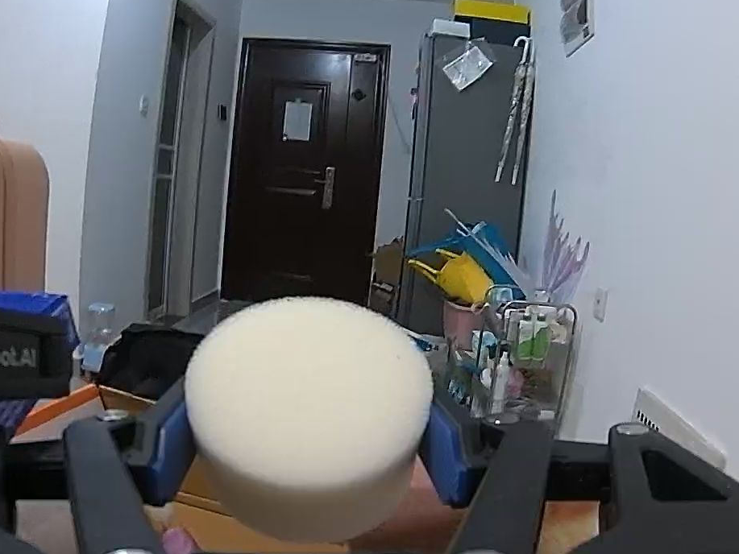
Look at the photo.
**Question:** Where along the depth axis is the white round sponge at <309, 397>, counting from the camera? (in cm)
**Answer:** Approximately 12 centimeters

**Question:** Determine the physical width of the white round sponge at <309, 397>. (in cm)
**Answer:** Approximately 5 centimeters

